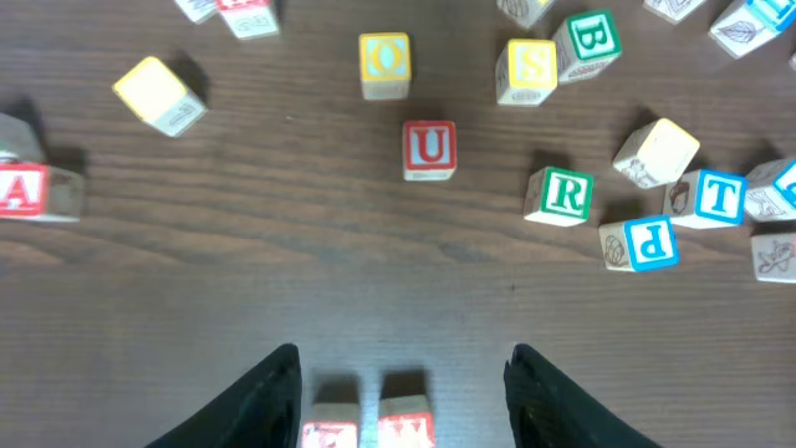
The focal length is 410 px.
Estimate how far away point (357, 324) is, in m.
0.258
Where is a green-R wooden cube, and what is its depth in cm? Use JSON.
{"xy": [587, 37], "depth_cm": 24.7}
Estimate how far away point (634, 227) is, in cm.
23.8
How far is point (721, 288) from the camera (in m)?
0.268
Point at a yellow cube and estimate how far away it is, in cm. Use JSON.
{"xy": [151, 88], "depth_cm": 23.5}
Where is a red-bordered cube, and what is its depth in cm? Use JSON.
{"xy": [429, 136], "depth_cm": 23.8}
